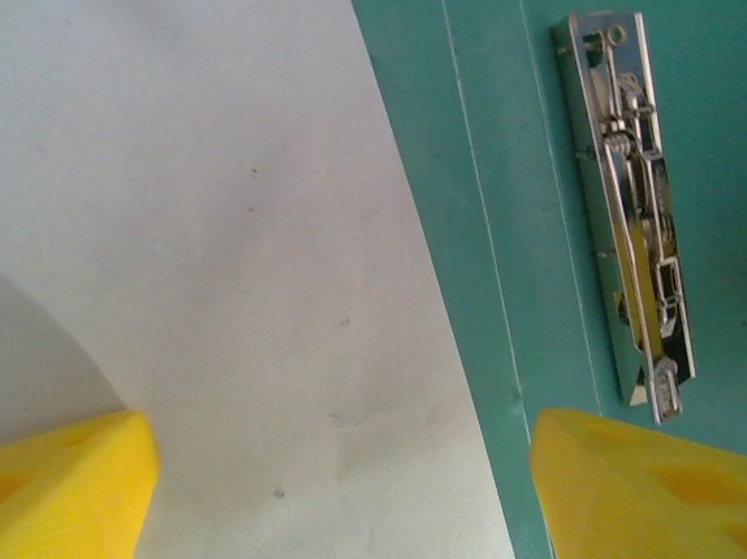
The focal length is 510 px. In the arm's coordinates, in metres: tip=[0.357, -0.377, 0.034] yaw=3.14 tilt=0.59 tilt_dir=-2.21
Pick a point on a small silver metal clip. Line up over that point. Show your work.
Small silver metal clip: at (600, 46)
Spot straight below the gripper: (319, 419)
Error right in the image ≈ 0.068 m
Error up in the image ≈ 0.082 m
Image right, in the arm's axes = (cos(yaw), sin(yaw)) = (cos(3.14), sin(3.14)) = (-1.000, 0.002)
Image up, in the arm's axes = (-sin(yaw), cos(yaw)) = (-0.002, -1.000)
Move = error right × image right + error up × image up = 0.068 × (-1.000, 0.002) + 0.082 × (-0.002, -1.000) = (-0.068, -0.082) m
Target = tip + move = (0.357, -0.377) + (-0.068, -0.082) = (0.289, -0.459) m
Distance to move = √((-0.068)² + (-0.082)²) = 0.107 m
Lined up already (within 0.02 m)? 0.107 ≥ 0.02, so no
